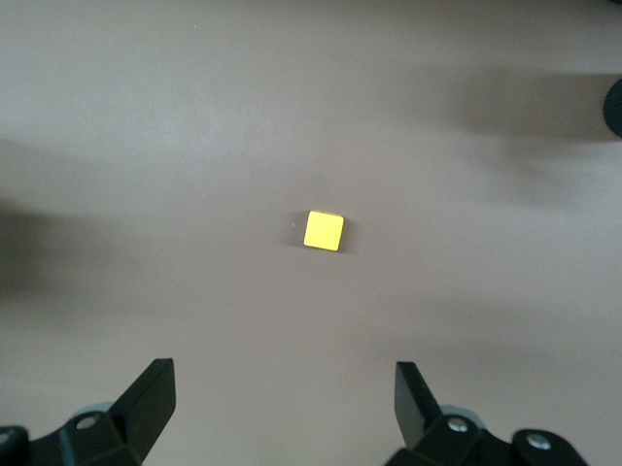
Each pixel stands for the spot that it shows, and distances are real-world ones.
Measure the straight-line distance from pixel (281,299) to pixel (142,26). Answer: 18.6 inches.
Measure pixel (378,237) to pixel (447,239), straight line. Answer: 4.2 inches.
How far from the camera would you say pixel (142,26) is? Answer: 22.4 inches.
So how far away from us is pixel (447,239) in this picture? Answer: 22.9 inches.
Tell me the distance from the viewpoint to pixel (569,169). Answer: 22.1 inches.
